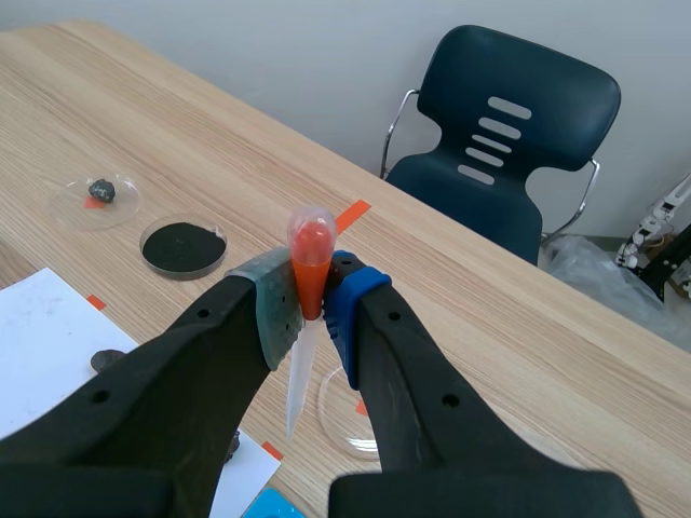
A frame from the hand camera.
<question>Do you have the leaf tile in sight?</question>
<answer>No.</answer>
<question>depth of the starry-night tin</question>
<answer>The camera can't see the starry-night tin from here.</answer>
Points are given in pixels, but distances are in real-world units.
<question>how far between the spot at pixel (209, 121) and the spot at pixel (151, 174)</question>
<answer>Around 0.14 metres.</answer>
